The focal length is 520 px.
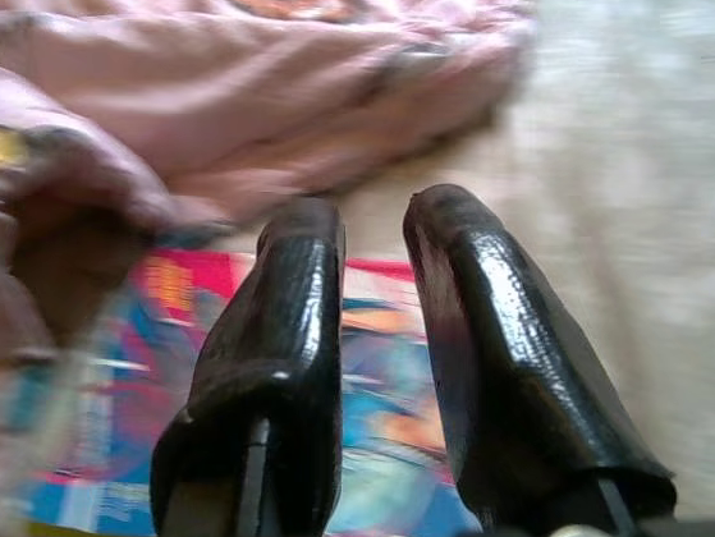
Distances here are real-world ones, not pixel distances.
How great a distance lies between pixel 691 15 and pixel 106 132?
0.547 meters

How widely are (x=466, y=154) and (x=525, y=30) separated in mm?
163

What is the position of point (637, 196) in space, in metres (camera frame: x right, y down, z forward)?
(0.179, -0.046, 0.321)

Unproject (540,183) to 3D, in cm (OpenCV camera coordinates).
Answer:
(12.0, -5.6, 33.1)

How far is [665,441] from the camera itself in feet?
0.719

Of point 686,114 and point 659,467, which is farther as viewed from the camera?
point 686,114

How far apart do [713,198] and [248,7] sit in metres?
0.417

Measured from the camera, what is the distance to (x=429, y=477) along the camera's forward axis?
0.202 m

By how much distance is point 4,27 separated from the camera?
29.9cm

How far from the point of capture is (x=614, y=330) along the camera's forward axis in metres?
0.257

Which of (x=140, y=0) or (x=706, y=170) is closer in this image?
(x=706, y=170)

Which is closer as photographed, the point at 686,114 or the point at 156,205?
the point at 156,205

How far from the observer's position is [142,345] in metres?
0.247

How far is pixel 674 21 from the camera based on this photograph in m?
0.488

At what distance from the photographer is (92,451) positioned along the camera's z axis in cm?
21.2

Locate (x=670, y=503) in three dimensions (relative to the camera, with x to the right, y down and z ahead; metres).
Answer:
(0.040, 0.030, 0.065)

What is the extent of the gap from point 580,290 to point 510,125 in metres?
0.152

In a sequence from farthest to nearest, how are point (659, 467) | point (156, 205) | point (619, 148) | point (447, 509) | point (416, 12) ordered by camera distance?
point (416, 12) > point (619, 148) > point (156, 205) > point (447, 509) > point (659, 467)

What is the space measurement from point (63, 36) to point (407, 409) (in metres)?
0.286

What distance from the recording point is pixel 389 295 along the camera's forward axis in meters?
0.265

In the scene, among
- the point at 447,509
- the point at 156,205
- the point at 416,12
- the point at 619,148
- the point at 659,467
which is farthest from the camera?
the point at 416,12

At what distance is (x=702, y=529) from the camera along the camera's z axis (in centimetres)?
5.3

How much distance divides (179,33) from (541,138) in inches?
9.85
